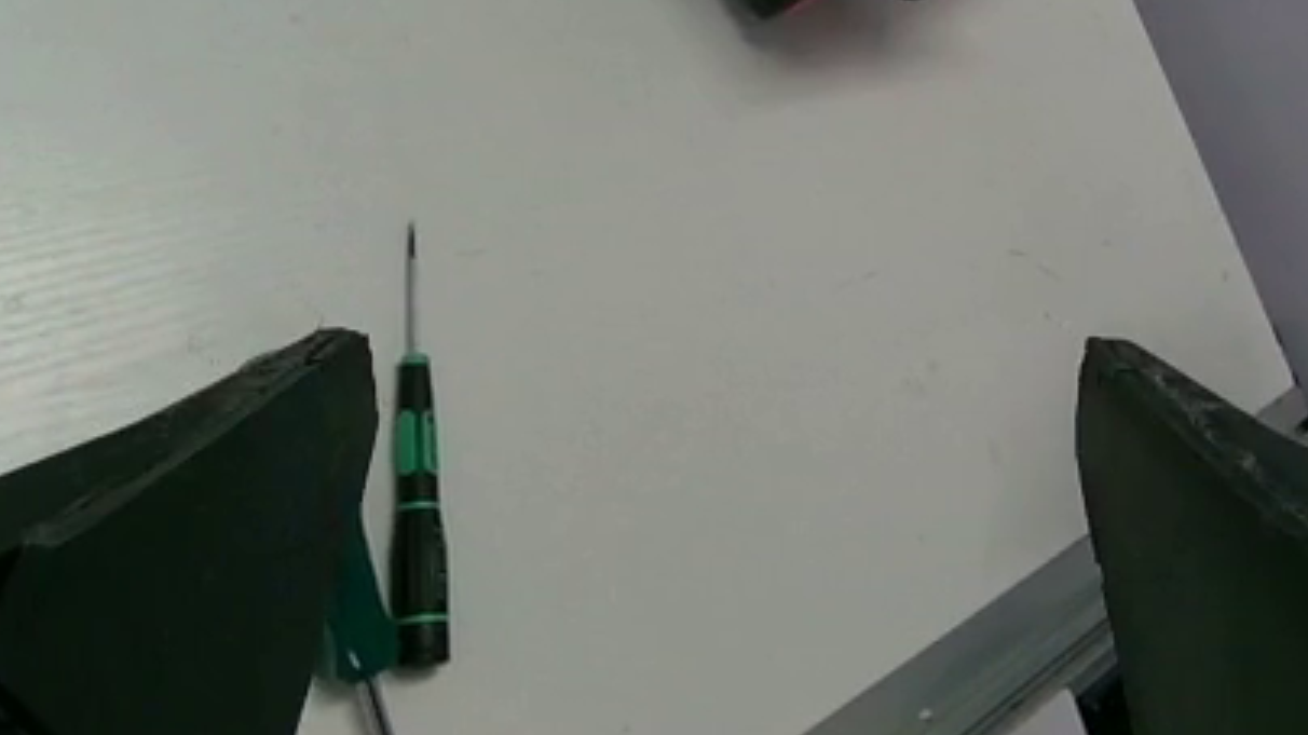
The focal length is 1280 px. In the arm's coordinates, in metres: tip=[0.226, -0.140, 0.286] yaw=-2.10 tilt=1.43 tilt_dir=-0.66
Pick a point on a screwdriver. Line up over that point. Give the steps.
Screwdriver: pixel (419, 568)
Spot straight below the gripper: (73, 651)
Error right in the image ≈ 0.088 m
Error up in the image ≈ 0.033 m
Image right, in the arm's axes = (cos(yaw), sin(yaw)) = (cos(-2.10), sin(-2.10)) = (-0.505, -0.863)
Image up, in the arm's axes = (-sin(yaw), cos(yaw)) = (0.863, -0.505)
Move = error right * image right + error up * image up = 0.088 * (-0.505, -0.863) + 0.033 * (0.863, -0.505) = (-0.016, -0.093) m
Goal = tip + move = (0.226, -0.140) + (-0.016, -0.093) = (0.210, -0.233) m
Distance to move = sqrt((-0.016)^2 + (-0.093)^2) = 0.094 m
Already lined up (within 0.02 m)? 0.094 >= 0.02, so no
